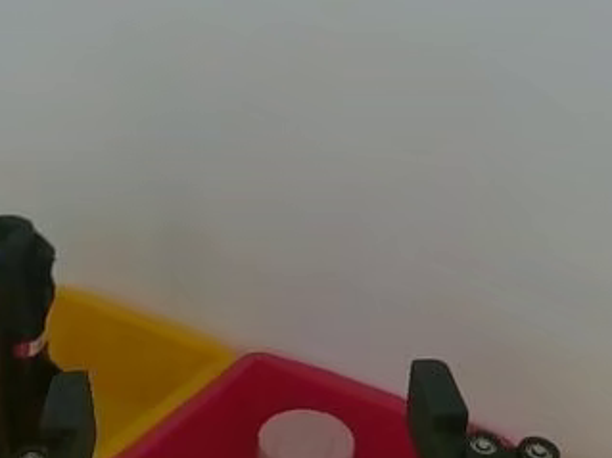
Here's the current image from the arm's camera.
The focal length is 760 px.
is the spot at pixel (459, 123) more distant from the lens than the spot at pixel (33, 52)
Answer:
Nope.
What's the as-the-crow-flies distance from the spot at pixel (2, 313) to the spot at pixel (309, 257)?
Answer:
18.7 cm.
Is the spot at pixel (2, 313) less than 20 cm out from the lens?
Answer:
Nope.
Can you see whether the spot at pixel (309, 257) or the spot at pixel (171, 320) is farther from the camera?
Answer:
The spot at pixel (171, 320).
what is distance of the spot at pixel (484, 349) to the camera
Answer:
43.6 cm.
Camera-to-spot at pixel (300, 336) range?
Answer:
49.5 cm.
